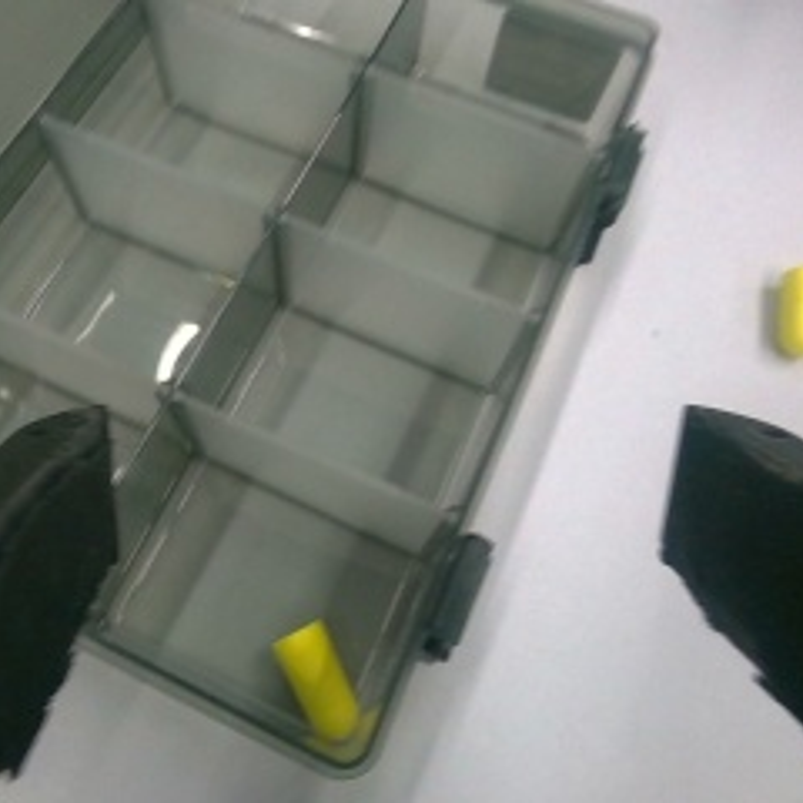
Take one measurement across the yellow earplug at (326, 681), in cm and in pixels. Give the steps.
Physical span ≈ 1.2 cm
Edge pixels: (294, 698), (345, 672)
Apparent span = sqrt((345 - 294)^2 + (698 - 672)^2) = 57 px
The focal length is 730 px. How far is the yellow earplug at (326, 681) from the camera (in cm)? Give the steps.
Distance from the camera = focal length * physical span / apparent span = 730 * 1.2 / 57 = 15.4 cm
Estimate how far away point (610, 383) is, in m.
0.199
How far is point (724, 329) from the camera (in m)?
0.206
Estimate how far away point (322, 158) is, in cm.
17.9
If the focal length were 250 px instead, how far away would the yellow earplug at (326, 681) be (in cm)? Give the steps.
Distance from the camera = focal length * physical span / apparent span = 250 * 1.2 / 57 = 5.3 cm
